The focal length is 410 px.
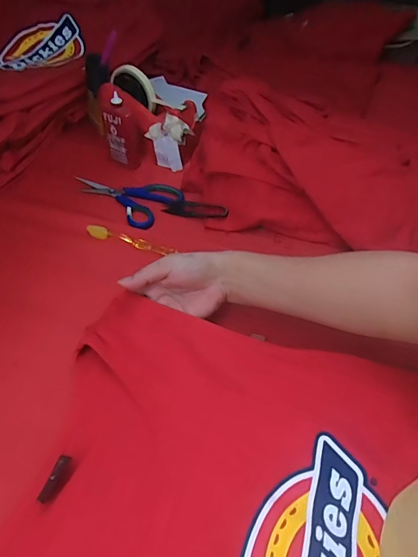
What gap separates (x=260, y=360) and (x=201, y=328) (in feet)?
0.236

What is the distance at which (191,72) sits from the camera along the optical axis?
88.5 centimetres

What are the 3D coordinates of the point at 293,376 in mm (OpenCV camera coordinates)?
(87, 101, 424)

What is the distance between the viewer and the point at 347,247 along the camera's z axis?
1.843 feet

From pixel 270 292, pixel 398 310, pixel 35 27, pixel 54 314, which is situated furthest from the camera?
pixel 35 27

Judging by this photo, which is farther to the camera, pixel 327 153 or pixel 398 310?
pixel 327 153

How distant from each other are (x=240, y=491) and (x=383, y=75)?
88.0 cm

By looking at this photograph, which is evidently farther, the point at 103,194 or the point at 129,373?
the point at 103,194

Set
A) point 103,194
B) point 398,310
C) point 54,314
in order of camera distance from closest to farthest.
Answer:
point 398,310 < point 54,314 < point 103,194

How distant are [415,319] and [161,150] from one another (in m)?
0.471

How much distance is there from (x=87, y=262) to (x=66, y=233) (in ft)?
0.227

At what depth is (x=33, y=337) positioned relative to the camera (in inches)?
18.17

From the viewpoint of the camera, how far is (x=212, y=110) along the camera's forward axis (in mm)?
625

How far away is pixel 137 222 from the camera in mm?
586

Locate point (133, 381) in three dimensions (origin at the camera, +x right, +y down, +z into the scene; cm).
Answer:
(-7.8, 10.7, 42.5)

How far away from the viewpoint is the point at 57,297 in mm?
505

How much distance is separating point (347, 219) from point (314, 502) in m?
0.355

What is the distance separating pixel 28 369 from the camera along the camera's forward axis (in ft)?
1.440

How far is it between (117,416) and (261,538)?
0.169m

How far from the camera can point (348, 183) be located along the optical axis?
559mm

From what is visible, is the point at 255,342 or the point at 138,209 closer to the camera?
the point at 255,342

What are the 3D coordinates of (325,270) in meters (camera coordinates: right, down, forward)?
(0.116, -0.008, 0.410)

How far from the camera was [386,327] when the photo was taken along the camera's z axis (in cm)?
39.2
